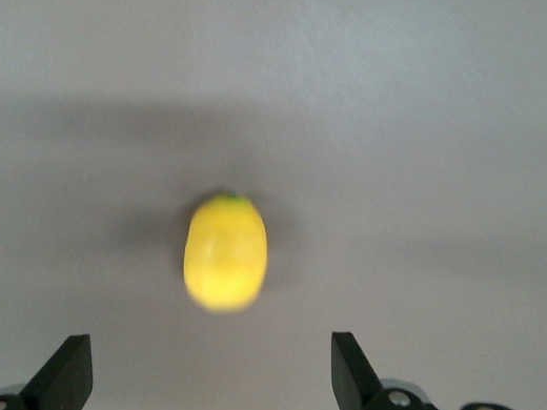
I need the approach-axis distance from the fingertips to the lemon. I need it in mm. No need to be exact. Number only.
114
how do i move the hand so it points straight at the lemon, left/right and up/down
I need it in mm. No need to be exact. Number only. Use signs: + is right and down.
(+4, -4)
